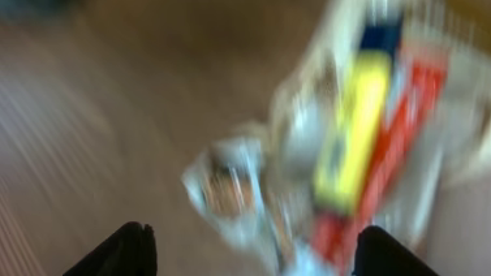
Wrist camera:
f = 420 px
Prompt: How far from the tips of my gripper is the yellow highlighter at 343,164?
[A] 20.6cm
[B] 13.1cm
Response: B

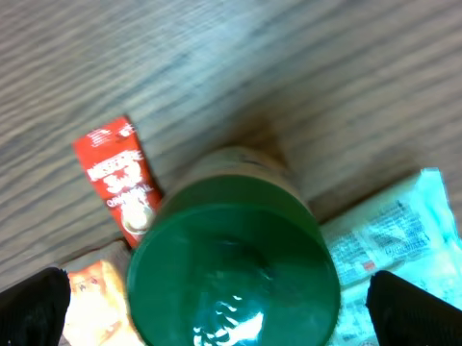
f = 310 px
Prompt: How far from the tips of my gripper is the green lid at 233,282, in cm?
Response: 1.0cm

